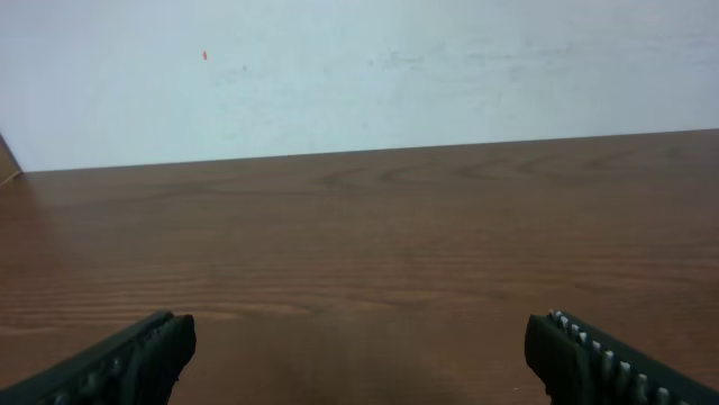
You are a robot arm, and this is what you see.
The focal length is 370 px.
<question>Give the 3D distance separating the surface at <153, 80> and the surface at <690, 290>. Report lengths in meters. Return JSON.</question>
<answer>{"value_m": 0.703}</answer>
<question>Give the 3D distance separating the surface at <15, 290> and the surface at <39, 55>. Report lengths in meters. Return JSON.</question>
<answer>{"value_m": 0.364}</answer>
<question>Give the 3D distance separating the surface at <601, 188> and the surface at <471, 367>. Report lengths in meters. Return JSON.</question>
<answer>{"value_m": 0.348}</answer>
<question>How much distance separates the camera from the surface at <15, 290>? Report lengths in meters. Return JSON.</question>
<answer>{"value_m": 0.363}</answer>
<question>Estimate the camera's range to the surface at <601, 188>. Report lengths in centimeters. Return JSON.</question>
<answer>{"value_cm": 48.2}</answer>
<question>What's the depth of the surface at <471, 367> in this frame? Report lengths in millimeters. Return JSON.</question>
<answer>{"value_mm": 270}</answer>
